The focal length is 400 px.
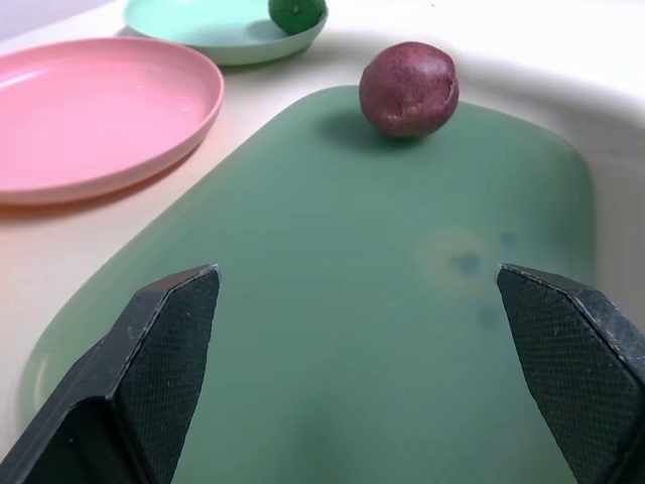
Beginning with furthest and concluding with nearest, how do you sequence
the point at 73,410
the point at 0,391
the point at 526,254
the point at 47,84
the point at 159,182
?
the point at 47,84
the point at 159,182
the point at 526,254
the point at 0,391
the point at 73,410

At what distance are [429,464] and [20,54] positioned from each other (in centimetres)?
38.5

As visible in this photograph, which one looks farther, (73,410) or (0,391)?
(0,391)

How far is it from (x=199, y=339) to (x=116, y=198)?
0.615 feet

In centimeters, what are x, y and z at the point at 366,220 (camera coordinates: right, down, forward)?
(2.4, -1.3, 21.8)

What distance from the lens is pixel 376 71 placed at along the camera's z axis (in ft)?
0.80

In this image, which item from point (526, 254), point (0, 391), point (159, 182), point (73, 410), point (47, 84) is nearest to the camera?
point (73, 410)

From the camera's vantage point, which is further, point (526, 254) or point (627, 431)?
point (526, 254)

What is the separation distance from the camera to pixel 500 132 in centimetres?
27.8

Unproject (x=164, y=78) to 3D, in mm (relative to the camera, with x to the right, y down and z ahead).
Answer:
(-131, -137, 327)

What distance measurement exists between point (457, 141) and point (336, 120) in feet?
0.28

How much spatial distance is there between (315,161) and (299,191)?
31mm

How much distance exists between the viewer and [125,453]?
0.196 feet

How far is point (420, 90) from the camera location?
23.5cm

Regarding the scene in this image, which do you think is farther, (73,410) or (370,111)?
(370,111)

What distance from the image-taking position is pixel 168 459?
0.07m

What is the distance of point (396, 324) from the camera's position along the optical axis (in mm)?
173

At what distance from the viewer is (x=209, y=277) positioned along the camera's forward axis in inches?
3.74

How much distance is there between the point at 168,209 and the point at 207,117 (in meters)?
0.07

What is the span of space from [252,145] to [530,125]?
201 mm

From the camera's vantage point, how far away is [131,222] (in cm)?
22.3

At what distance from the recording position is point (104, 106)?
0.30 m

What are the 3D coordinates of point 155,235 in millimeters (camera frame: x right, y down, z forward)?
(-90, -4, 214)
